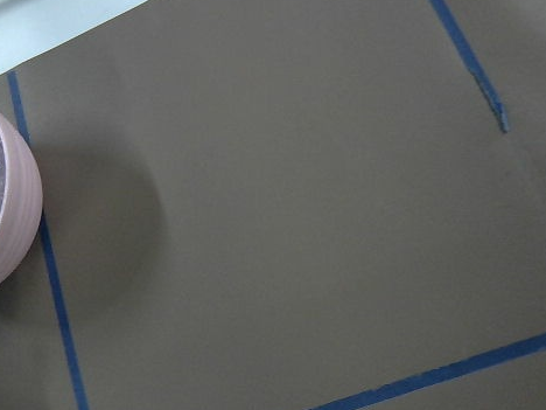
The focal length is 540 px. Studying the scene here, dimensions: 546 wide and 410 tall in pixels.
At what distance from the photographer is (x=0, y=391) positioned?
471 millimetres

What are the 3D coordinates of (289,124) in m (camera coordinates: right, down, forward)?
(0.014, -0.067, 0.451)

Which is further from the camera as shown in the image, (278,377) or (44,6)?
(44,6)

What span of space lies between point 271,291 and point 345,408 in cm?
10.0

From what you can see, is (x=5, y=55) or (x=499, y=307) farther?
(x=5, y=55)

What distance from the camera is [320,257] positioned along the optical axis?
1.397ft

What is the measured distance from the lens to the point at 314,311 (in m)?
0.420

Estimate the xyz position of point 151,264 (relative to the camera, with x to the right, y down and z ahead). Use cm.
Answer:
(-10.3, 5.0, 45.8)

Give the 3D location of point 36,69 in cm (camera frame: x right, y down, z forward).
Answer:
(-23.5, -13.5, 52.5)

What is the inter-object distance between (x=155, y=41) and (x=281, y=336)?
28.9cm

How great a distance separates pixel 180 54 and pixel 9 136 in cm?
16.5

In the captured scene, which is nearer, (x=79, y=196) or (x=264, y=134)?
(x=264, y=134)

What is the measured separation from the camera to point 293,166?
44.4 cm

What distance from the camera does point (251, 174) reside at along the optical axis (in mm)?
451

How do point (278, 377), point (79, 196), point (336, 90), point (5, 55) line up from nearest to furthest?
point (278, 377), point (336, 90), point (79, 196), point (5, 55)

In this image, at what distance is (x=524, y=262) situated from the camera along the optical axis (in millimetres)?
392

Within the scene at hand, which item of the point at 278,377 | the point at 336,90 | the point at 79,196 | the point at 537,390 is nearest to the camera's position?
the point at 537,390

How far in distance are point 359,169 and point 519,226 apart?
0.120 m

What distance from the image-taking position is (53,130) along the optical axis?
0.507 metres

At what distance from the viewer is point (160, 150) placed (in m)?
0.476

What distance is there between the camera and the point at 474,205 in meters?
0.406

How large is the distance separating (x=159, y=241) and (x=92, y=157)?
10.6cm

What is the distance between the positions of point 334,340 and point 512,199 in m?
0.166
